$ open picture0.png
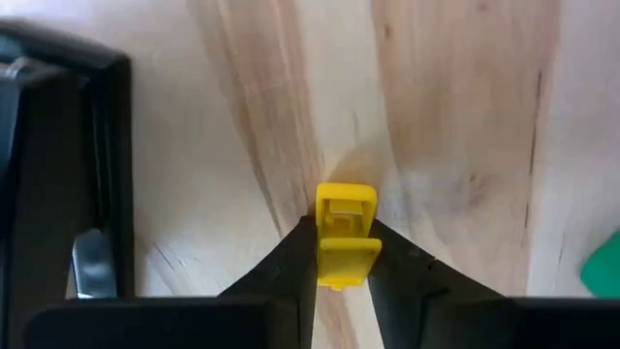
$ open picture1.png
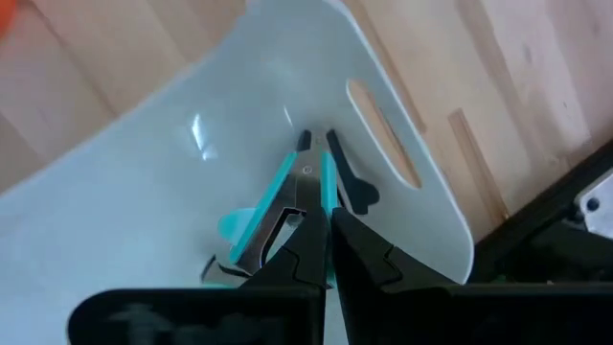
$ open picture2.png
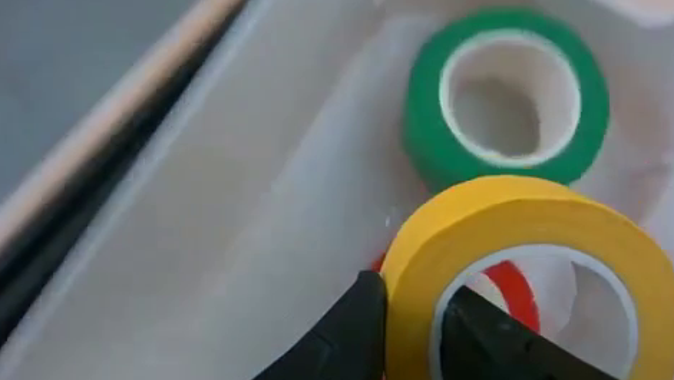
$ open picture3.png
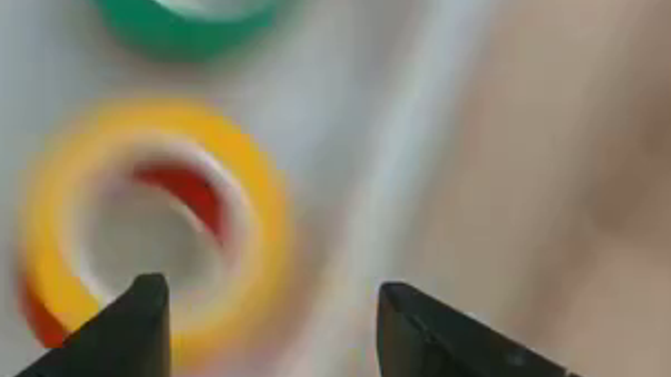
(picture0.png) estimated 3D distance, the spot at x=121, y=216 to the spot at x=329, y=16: 94 mm.
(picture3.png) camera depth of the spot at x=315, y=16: 247 mm.
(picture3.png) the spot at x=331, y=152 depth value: 244 mm.
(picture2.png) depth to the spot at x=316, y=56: 218 mm.
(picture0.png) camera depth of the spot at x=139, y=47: 89 mm.
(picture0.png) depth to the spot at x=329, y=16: 84 mm.
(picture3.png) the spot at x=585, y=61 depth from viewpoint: 272 mm.
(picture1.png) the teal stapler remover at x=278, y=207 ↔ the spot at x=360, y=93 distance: 102 mm.
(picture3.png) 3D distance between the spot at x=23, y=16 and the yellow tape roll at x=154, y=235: 85 mm.
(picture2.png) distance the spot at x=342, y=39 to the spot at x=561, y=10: 98 mm.
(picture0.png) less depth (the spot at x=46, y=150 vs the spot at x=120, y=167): The spot at x=46, y=150.
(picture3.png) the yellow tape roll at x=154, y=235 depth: 225 mm.
